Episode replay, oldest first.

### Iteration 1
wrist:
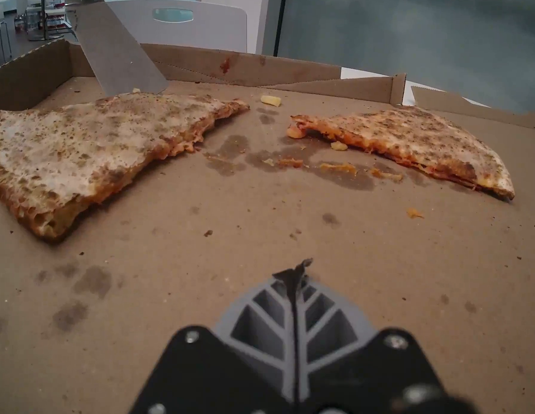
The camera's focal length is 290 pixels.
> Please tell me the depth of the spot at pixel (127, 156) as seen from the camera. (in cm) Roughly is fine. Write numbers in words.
seventeen centimetres
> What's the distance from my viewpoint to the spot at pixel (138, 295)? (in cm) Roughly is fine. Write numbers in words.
eleven centimetres
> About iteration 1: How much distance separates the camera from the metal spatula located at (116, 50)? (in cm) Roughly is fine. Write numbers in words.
twenty-six centimetres

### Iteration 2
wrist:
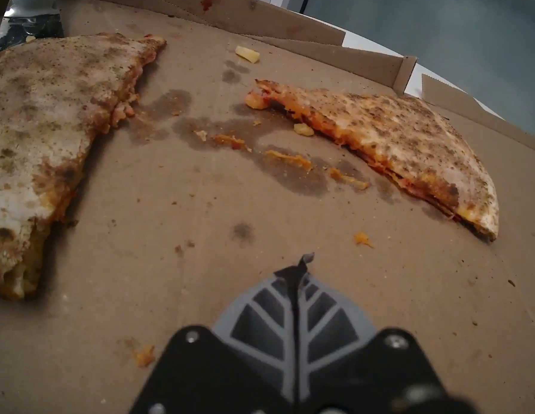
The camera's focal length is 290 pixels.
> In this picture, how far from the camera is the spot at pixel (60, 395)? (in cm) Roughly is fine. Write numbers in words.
seven centimetres
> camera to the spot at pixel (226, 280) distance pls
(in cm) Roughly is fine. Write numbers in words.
eleven centimetres
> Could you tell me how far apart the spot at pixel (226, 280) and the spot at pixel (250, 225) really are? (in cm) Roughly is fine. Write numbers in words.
three centimetres
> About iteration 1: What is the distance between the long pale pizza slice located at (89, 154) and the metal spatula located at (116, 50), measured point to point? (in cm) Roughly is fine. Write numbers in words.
fifteen centimetres
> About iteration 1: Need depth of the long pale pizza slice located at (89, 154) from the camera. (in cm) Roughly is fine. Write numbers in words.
sixteen centimetres

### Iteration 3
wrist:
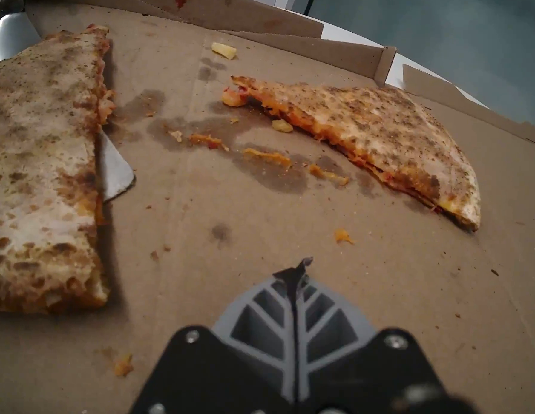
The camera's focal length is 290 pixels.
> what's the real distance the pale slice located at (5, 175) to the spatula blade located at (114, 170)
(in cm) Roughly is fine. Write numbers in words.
four centimetres

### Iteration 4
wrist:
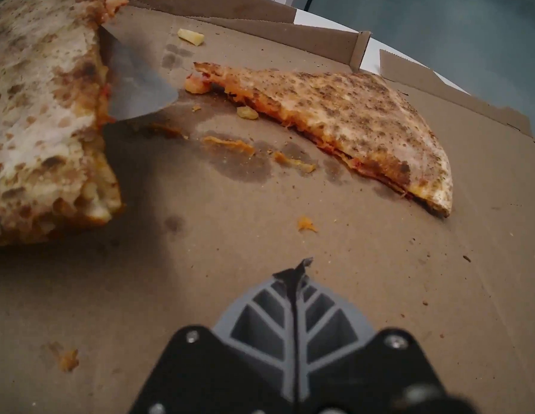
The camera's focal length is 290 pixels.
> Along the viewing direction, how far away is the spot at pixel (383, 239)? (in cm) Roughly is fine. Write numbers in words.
sixteen centimetres

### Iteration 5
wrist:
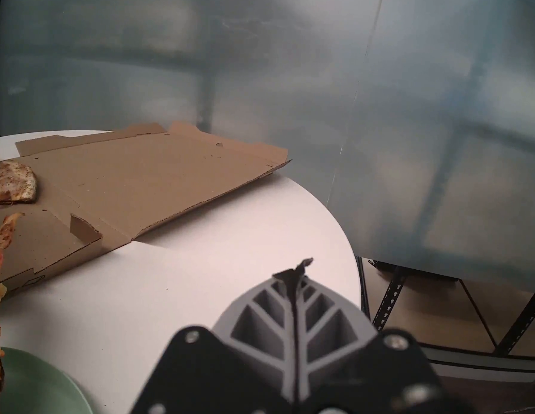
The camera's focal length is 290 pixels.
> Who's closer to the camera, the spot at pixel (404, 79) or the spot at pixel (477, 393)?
the spot at pixel (404, 79)
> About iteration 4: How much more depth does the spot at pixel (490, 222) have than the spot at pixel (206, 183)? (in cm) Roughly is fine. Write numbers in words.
seven centimetres
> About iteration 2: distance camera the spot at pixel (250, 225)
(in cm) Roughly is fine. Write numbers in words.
thirteen centimetres

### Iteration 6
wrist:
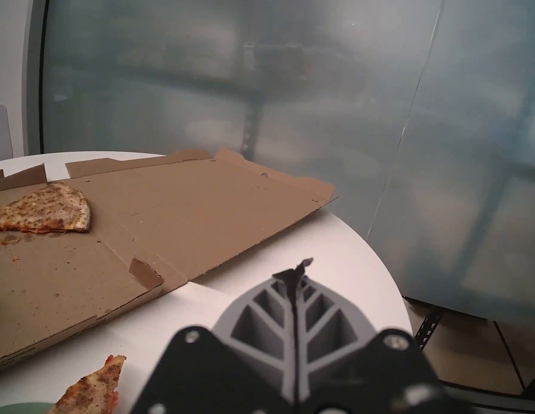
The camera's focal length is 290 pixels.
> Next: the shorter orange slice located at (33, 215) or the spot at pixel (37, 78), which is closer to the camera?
the shorter orange slice located at (33, 215)
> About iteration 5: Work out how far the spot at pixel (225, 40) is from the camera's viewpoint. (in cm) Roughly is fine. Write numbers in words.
seventy-seven centimetres
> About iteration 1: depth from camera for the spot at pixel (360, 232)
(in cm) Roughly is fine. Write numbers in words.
sixteen centimetres
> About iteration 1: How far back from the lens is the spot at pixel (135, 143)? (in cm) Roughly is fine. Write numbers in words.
eighteen centimetres
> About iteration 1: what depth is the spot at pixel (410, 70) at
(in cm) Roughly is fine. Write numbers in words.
seventy-four centimetres
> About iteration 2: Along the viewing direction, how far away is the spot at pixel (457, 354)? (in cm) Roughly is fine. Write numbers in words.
twelve centimetres
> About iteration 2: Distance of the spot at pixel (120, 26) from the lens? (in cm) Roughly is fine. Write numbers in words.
twenty-three centimetres
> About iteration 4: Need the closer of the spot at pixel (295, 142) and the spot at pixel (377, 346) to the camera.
the spot at pixel (377, 346)
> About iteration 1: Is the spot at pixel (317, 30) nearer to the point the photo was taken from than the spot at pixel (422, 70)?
no
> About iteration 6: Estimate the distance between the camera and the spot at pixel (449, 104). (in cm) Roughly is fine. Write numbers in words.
sixty-seven centimetres
